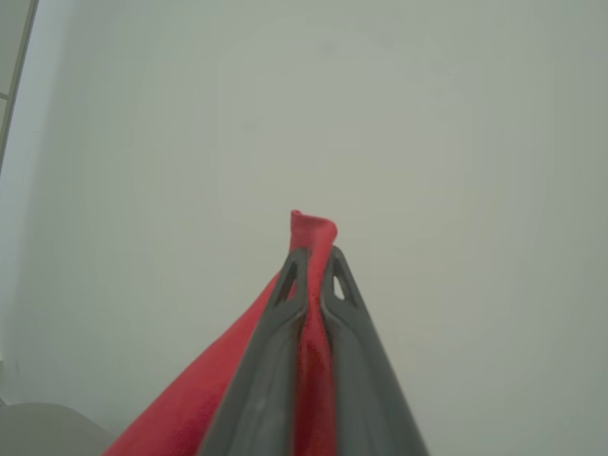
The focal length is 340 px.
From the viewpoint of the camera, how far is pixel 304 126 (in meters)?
0.540

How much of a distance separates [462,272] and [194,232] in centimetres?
46.1

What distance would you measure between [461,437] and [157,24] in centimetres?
91.6

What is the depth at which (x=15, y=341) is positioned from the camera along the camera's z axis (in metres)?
0.922

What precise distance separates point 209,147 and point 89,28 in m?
0.545

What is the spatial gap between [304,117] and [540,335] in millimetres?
439

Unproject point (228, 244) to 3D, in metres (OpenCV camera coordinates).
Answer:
(-0.129, 0.029, 0.593)

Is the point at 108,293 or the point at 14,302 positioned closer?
the point at 108,293

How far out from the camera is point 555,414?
340 mm

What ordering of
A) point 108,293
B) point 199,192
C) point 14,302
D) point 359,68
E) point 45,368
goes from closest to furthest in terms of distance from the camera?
point 359,68
point 199,192
point 108,293
point 45,368
point 14,302

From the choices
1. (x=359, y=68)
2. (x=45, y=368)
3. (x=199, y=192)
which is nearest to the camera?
(x=359, y=68)

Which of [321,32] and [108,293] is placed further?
[108,293]

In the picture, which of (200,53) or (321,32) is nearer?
(321,32)

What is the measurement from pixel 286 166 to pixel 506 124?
0.314 meters

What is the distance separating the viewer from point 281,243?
54.1cm

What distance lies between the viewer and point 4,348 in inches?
37.46

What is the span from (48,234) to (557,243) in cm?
106.5

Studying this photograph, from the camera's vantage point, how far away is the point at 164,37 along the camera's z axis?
0.725 meters

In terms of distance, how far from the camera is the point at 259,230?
565 mm

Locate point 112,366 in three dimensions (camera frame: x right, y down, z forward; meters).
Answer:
(-0.398, 0.288, 0.708)

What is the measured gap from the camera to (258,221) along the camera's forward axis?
1.862 feet

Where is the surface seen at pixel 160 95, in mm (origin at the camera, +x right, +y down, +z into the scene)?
(-289, -268, 716)

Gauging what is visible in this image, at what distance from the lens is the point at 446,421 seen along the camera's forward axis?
1.293 ft
